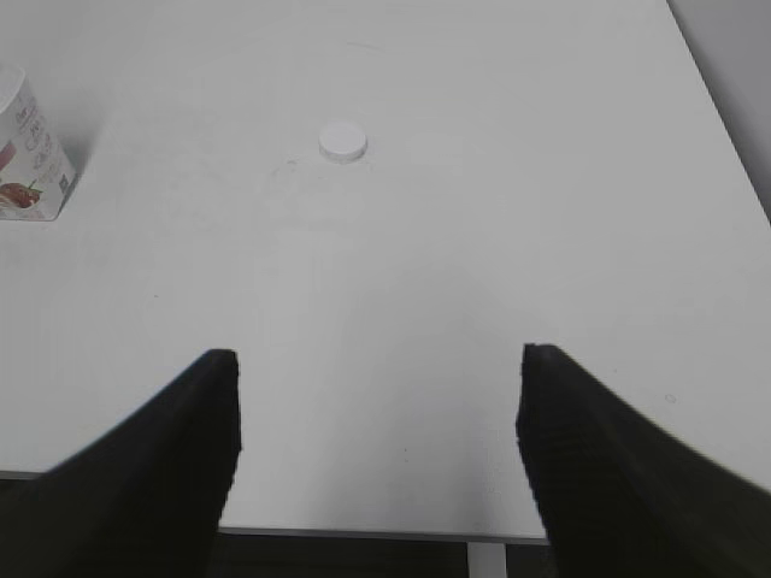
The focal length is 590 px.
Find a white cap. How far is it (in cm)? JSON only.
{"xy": [341, 139], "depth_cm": 46.6}
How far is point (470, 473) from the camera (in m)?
0.328
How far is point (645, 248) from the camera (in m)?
0.427
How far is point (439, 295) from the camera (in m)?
0.394
